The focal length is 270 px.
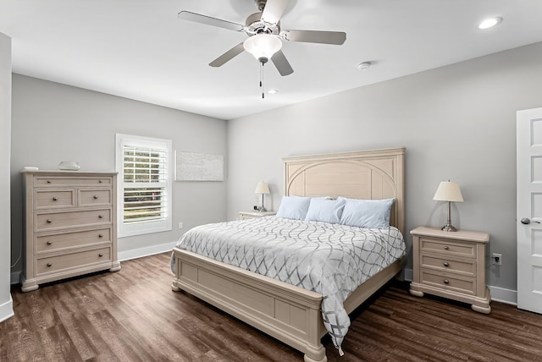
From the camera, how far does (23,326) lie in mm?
2455

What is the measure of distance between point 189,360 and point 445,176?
332cm

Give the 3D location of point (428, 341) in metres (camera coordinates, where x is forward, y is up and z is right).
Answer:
(2.24, -1.32, 1.29)

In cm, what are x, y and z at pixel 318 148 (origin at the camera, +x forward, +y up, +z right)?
(456, 54, 78)

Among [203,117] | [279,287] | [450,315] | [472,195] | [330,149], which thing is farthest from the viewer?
[203,117]

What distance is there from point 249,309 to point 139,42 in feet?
9.19

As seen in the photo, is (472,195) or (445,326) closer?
(445,326)

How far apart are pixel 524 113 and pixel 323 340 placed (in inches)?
115

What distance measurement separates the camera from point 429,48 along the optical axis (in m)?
2.90

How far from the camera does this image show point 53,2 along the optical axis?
2137 mm

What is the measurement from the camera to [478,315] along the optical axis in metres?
2.65

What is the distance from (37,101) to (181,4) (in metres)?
2.88

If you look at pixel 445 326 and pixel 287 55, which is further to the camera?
pixel 287 55

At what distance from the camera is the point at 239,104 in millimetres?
4918

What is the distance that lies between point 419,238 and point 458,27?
2149mm

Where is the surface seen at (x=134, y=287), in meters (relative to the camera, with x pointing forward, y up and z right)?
(3.39, -1.32, -1.70)

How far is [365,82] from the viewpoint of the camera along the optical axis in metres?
3.88

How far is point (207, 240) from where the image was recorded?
117 inches

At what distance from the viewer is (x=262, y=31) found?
216 cm

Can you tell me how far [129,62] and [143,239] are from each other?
296 centimetres

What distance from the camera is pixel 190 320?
2594 mm

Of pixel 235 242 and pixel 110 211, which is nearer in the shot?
pixel 235 242

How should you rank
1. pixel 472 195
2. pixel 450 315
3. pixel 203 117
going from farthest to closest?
pixel 203 117
pixel 472 195
pixel 450 315
